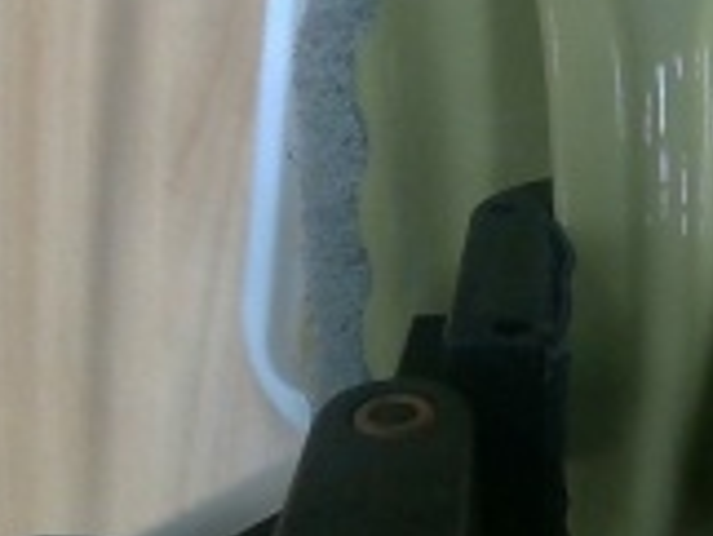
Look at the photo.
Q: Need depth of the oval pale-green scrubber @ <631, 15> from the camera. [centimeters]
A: 9.0
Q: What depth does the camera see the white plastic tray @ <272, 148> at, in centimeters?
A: 24.4
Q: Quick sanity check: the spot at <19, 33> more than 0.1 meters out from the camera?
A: yes
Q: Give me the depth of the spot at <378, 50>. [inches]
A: 4.7
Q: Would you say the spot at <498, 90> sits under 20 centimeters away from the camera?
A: yes
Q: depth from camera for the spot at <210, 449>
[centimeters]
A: 25.8
